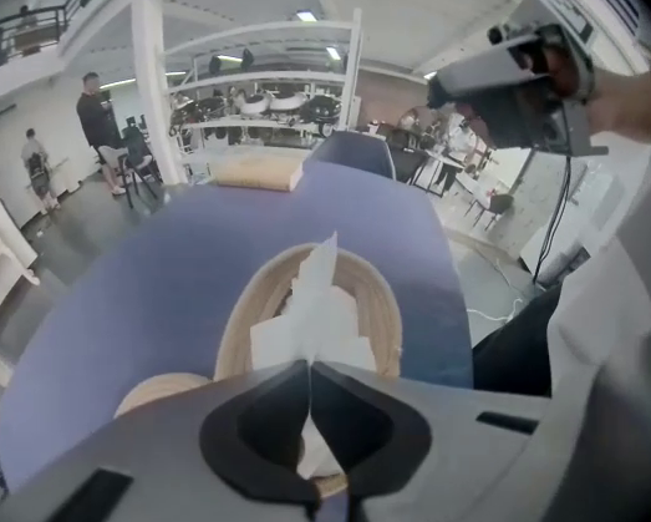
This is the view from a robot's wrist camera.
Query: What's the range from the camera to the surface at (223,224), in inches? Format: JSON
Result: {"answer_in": 14.1}
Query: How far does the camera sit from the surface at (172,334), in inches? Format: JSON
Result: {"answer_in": 7.6}
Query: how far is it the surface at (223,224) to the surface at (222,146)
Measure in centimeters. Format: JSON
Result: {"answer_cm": 266.1}
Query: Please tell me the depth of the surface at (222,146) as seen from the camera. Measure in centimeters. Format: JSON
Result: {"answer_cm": 217.5}
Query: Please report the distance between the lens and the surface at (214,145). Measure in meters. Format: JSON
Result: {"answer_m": 2.159}
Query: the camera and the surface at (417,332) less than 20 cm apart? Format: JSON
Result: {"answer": false}
